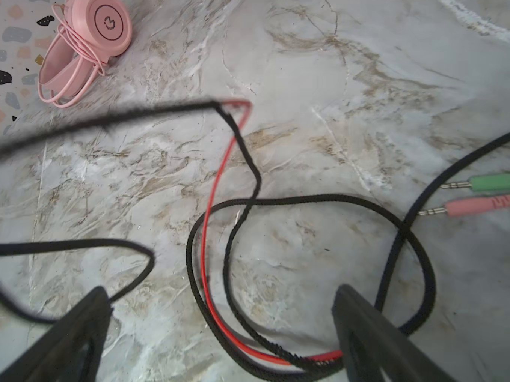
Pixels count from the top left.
In your own frame, how far and which ways do you need to move to touch the pink over-ear headset? Reply in plain English.
I can touch the pink over-ear headset with my fingertips by moving 20.4cm to the left, 6.1cm up and 38.9cm forward.
Estimate the straight-line distance from the gripper tips to the pink plug. Reply in plain English.
The gap between the jaw tips and the pink plug is about 16.3cm.
